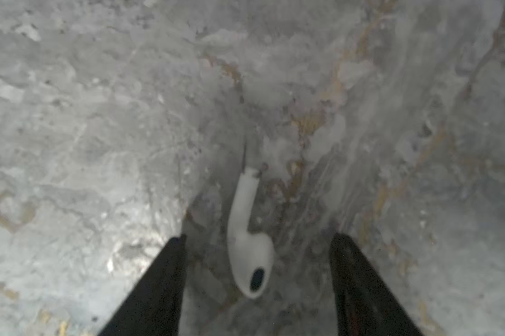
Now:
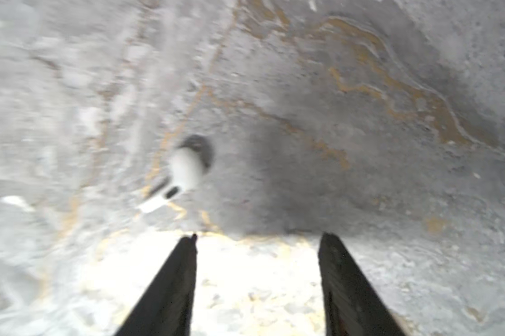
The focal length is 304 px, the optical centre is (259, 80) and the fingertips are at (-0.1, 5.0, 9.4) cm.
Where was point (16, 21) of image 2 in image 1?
out of view
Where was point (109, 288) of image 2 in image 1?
out of view
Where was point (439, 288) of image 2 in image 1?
out of view
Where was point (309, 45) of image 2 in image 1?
out of view
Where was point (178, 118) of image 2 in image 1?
[401, 171]
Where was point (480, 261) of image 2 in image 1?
out of view
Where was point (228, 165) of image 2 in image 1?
[462, 245]
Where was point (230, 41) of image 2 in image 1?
[484, 75]
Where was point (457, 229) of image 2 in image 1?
out of view
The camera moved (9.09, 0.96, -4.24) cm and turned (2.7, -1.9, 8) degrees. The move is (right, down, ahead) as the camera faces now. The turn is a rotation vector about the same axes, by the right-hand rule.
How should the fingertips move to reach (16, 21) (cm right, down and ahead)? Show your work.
Match in image 1: out of view, so can't triangulate
Estimated depth ≈ 14.3 cm
Right of the camera ≈ -11.4 cm
Down from the camera ≈ -2.6 cm
Offset = (right, down, depth) - fingertips = (-11.4, -2.6, 14.3) - (-0.1, 5.0, 9.4) = (-11.3, -7.6, 4.9) cm
Is that point where the fingertips would close? no
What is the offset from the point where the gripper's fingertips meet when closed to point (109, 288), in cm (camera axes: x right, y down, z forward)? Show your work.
Match in image 1: out of view, so can't triangulate
Estimated depth ≈ 13.6 cm
Right of the camera ≈ -6.7 cm
Down from the camera ≈ 8.7 cm
Offset = (right, down, depth) - fingertips = (-6.7, 8.7, 13.6) - (-0.1, 5.0, 9.4) = (-6.6, 3.7, 4.2) cm
Is that point where the fingertips would close? no
